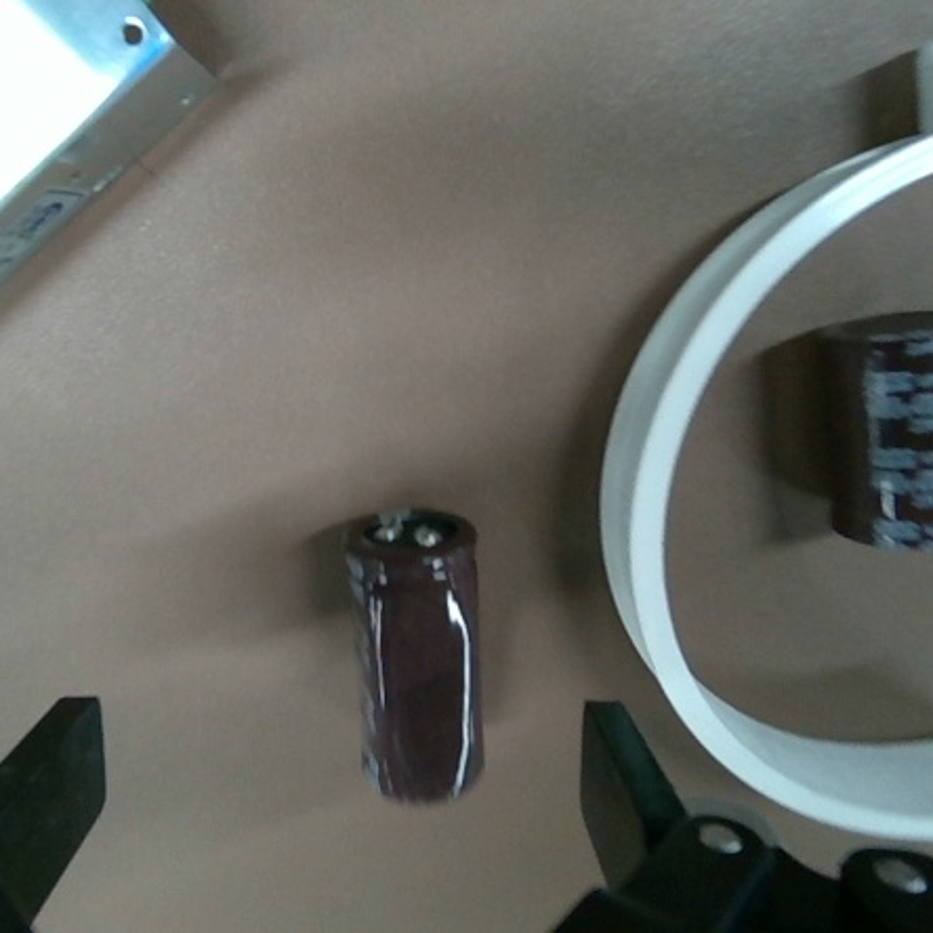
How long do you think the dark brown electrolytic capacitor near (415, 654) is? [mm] around 66 mm
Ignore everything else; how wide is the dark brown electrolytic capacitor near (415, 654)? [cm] 2.6 cm
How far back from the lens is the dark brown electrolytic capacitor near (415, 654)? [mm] I'd say 176 mm.
